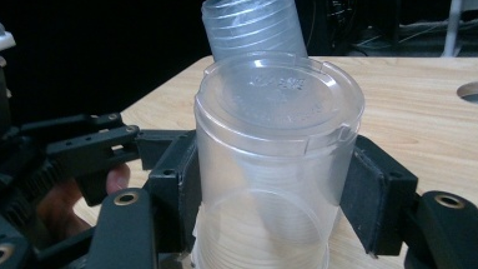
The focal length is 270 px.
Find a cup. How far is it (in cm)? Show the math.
Position in the image: (280, 101)
Endpoints: (200, 168), (346, 171)
Apparent span = √((346 − 200)² + (171 − 168)²) = 146 px
True span ≈ 4.3 cm
Distance = focal length × true span ÷ apparent span = 270 × 4.3 ÷ 146 = 8.0 cm
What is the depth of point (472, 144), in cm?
24.9
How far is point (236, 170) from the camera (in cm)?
7.0
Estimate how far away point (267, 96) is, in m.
0.077
